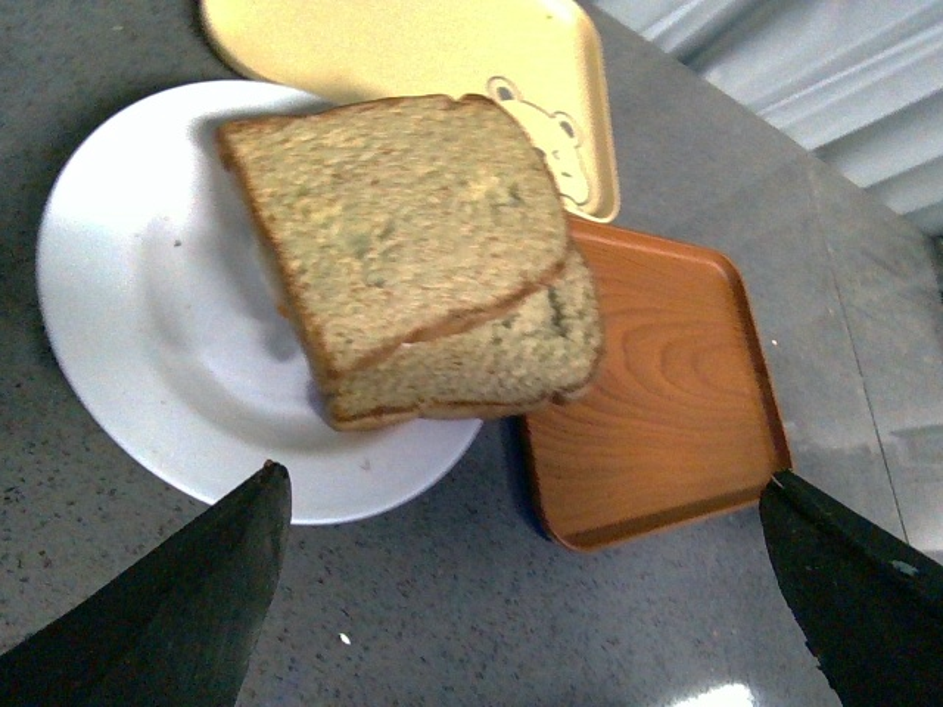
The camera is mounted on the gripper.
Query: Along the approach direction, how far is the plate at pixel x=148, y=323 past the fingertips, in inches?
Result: Close to 4.8 in.
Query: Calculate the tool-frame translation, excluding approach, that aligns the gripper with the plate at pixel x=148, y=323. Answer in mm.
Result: Go 131 mm to the left and 28 mm down.
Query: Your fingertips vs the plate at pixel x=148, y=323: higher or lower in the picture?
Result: In the picture, the fingertips appear lower than the plate at pixel x=148, y=323.
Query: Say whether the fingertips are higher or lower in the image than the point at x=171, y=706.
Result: In the image, the fingertips appear higher than the point at x=171, y=706.
